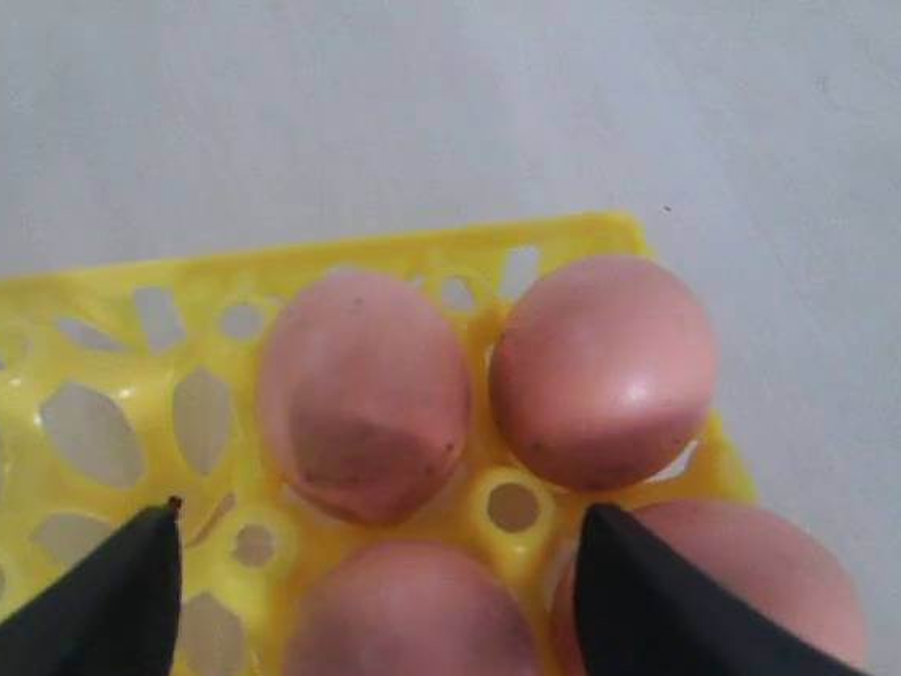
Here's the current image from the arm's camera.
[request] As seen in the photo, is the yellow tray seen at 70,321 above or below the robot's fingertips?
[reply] In the photo, the yellow tray seen at 70,321 is above the robot's fingertips.
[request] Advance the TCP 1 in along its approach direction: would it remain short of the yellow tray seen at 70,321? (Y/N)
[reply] Y.
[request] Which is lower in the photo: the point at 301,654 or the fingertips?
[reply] The point at 301,654 is lower in the photo.
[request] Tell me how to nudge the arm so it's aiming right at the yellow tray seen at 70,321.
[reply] Move 2.9 in to the left and 0.5 in up.
